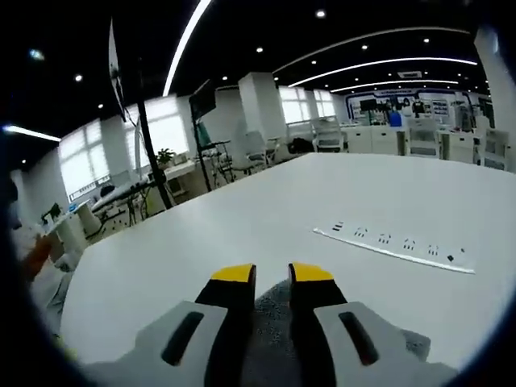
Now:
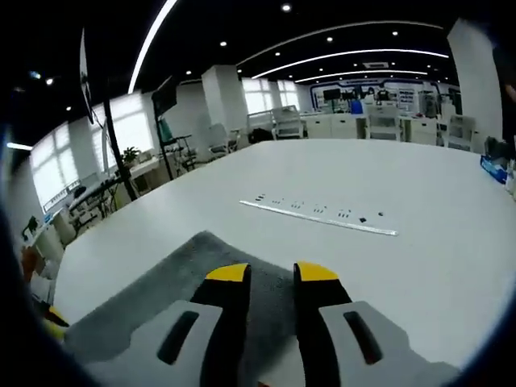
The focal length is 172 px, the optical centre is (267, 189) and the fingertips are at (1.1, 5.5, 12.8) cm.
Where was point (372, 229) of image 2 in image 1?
[446, 266]
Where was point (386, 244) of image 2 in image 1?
[462, 284]
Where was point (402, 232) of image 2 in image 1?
[479, 271]
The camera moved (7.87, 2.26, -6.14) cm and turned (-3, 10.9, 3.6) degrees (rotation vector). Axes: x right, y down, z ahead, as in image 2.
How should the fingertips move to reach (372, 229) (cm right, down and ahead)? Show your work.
Match in image 1: (446, 266)
Lens distortion: too large to triangulate
Depth ≈ 19.9 cm
Right of the camera ≈ 14.4 cm
Down from the camera ≈ 5.5 cm
Offset = (right, down, depth) - fingertips = (14.4, 5.5, 19.9) - (1.1, 5.5, 12.8) = (13.3, 0.0, 7.1) cm
Between the fingers? no
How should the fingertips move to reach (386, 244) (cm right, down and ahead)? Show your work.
Match in image 1: (462, 284)
Lens distortion: too large to triangulate
Depth ≈ 16.7 cm
Right of the camera ≈ 14.8 cm
Down from the camera ≈ 6.9 cm
Offset = (right, down, depth) - fingertips = (14.8, 6.9, 16.7) - (1.1, 5.5, 12.8) = (13.7, 1.4, 3.9) cm
Between the fingers? no
